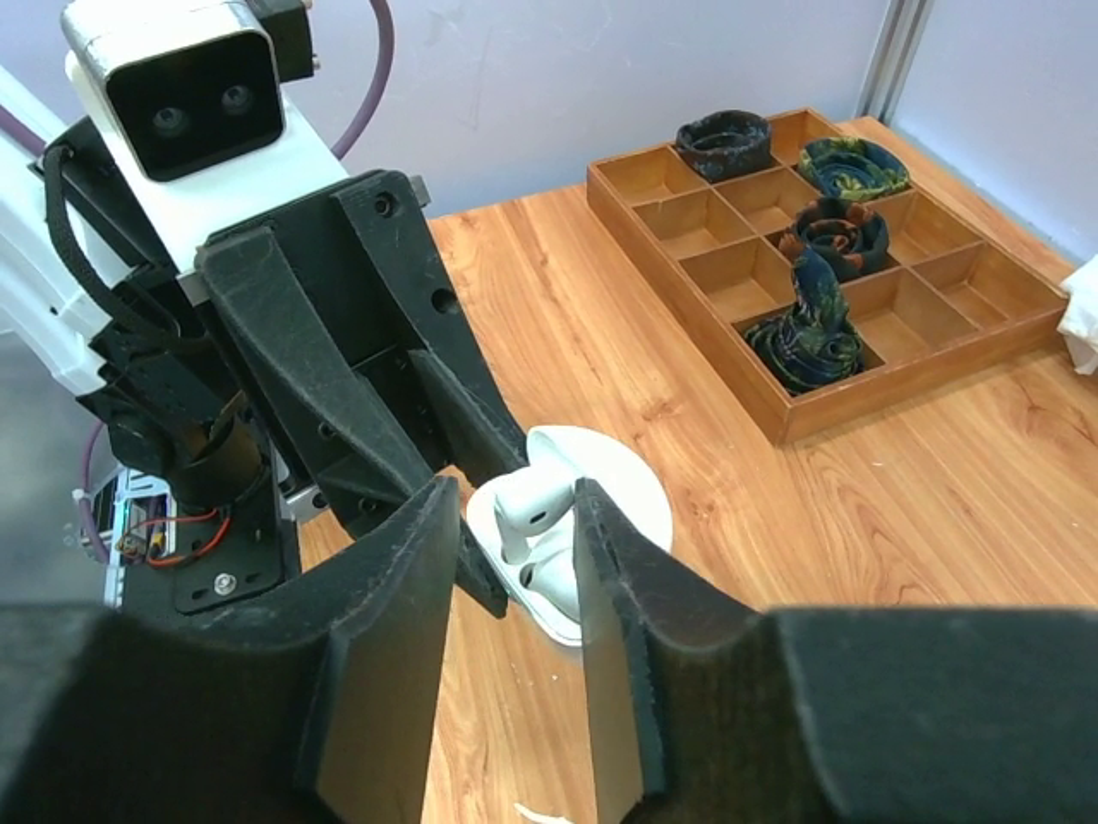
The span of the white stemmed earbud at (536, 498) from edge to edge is 19 mm.
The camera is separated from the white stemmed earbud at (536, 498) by 146 mm.
